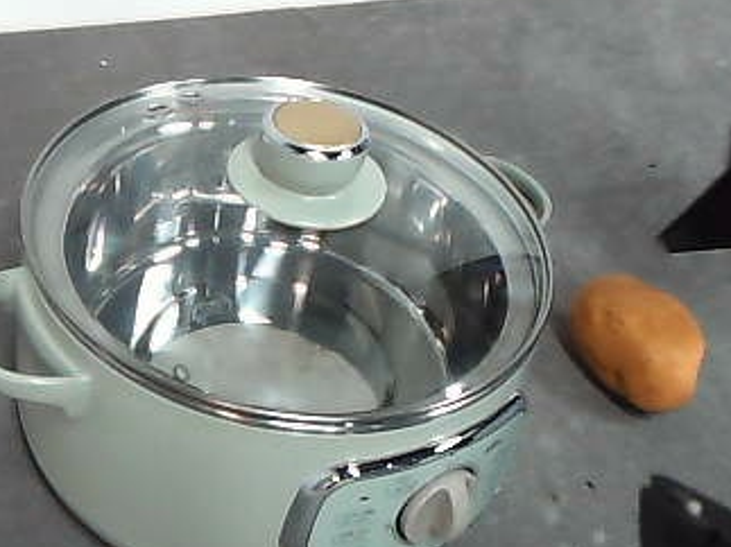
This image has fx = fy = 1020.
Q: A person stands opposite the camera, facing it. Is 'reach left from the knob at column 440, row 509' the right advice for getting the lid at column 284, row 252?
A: no
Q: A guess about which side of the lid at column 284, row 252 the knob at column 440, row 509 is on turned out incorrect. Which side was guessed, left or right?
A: left
